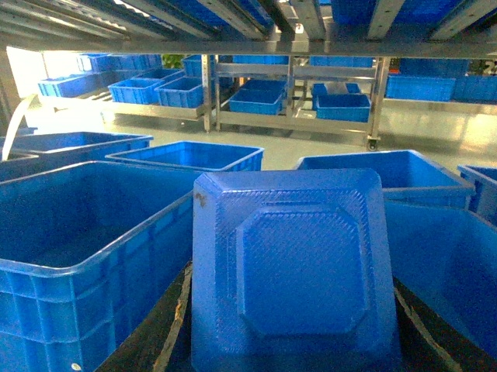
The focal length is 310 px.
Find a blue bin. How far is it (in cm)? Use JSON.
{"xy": [187, 155], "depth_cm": 116.3}
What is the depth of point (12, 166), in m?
0.698
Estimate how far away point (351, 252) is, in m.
0.067
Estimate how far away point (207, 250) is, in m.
0.068
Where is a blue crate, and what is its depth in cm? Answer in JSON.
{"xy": [282, 251], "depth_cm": 6.6}
